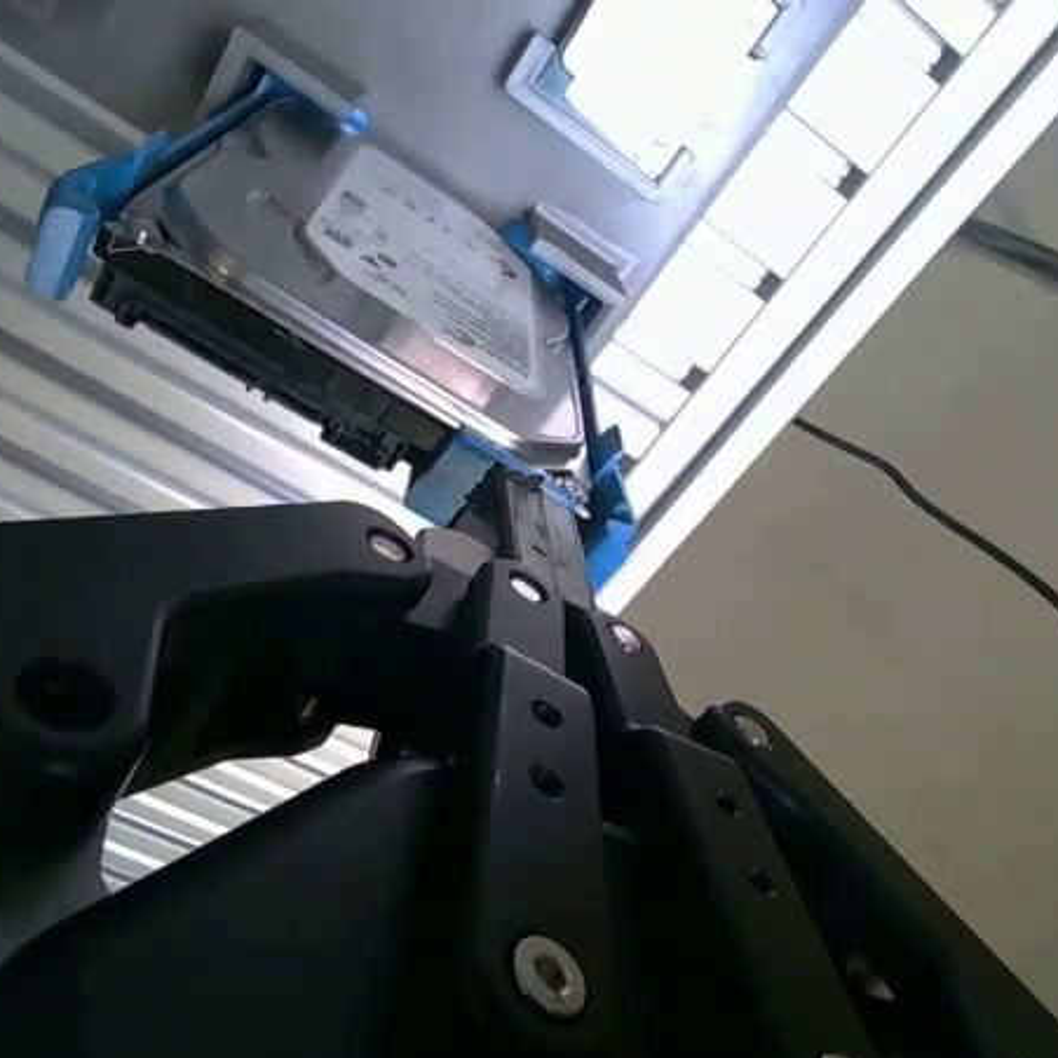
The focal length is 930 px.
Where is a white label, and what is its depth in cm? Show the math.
Pixel: (414, 247)
Opposite edges: (331, 192), (534, 331)
Size in pixels = sqrt((534 - 331)**2 + (331 - 192)**2) = 246 px
Actual size ~ 5.7 cm
Depth = focal length * actual size / size in pixels = 930 * 5.7 / 246 = 21.5 cm
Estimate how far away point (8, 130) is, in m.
0.282
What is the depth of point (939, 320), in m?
1.143
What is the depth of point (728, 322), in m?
0.319
